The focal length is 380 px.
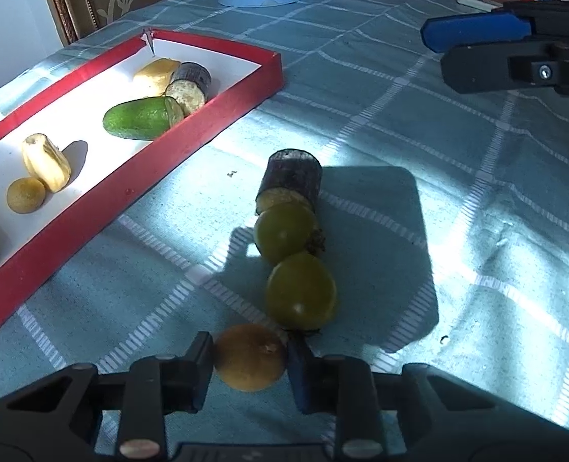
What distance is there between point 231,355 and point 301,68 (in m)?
0.302

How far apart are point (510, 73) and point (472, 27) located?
0.064 metres

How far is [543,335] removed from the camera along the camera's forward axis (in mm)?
167

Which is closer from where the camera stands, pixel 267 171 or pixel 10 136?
pixel 267 171

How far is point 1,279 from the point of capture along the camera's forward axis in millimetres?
165

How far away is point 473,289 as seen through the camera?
0.189 meters

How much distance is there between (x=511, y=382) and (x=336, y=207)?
143mm

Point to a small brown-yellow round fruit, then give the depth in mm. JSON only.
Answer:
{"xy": [249, 364], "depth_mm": 134}

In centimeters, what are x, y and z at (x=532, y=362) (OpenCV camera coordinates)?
(13.2, 6.6, 15.9)

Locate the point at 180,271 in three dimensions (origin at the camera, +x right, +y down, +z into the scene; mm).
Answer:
(-57, 22, 202)

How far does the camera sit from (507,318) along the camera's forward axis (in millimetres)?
175

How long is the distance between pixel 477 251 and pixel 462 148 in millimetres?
101

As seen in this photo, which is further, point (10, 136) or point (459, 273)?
point (10, 136)

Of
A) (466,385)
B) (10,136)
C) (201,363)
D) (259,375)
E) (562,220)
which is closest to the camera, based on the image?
(466,385)

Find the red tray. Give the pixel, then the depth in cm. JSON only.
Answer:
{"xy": [70, 251], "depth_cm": 20.5}

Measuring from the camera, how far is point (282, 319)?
0.162m

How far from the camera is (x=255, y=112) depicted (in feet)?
0.980

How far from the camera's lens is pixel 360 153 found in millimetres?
262

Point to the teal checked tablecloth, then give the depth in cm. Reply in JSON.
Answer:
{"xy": [442, 140], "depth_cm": 27.3}

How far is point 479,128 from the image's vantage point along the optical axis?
0.286 m
